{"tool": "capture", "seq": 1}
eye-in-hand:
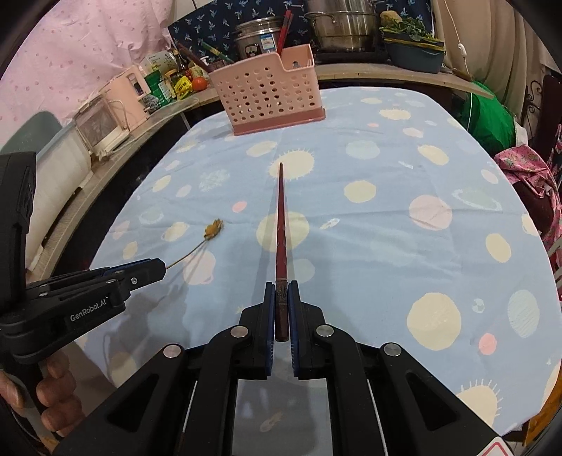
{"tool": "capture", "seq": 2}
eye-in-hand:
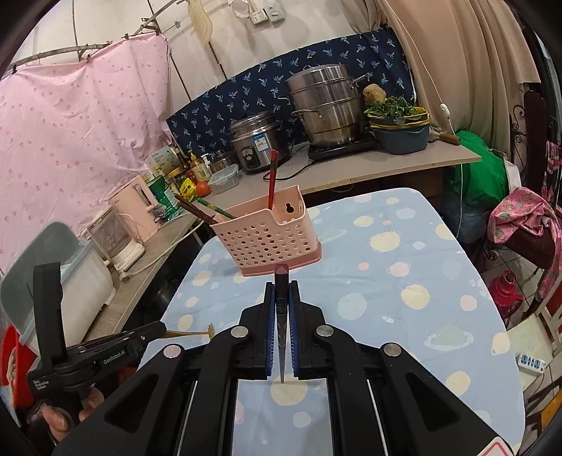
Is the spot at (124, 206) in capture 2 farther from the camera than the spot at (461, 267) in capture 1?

Yes

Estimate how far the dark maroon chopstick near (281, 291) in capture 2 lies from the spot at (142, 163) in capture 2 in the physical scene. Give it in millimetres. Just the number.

1288

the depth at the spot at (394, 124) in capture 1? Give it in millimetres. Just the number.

290

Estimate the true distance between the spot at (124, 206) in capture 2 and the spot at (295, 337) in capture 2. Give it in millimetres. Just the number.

876

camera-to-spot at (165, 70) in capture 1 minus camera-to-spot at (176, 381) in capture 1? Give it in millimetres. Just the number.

779

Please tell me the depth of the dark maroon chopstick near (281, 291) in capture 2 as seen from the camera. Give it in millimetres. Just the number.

114

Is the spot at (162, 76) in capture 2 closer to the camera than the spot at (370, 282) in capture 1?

No

